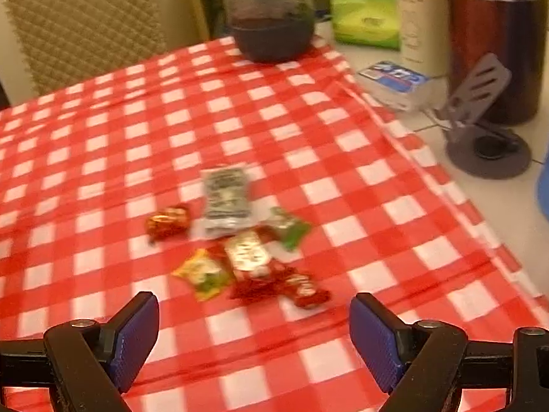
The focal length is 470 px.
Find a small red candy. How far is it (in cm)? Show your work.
Position in the image: (167, 223)
Edges: (145, 229), (192, 217)
Size in pixels = √((192 − 145)² + (229 − 217)²) = 49 px
Real size ≈ 4.5 cm
Depth = focal length × real size ÷ size in pixels = 470 × 4.5 ÷ 49 = 43.2 cm
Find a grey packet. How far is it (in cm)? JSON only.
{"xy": [225, 194], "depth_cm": 42.1}
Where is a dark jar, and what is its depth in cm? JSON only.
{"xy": [268, 5], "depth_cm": 61.6}
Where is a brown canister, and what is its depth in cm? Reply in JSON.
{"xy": [495, 17], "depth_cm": 39.9}
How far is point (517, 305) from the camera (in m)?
0.286
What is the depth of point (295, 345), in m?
0.309
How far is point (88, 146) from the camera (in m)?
0.585
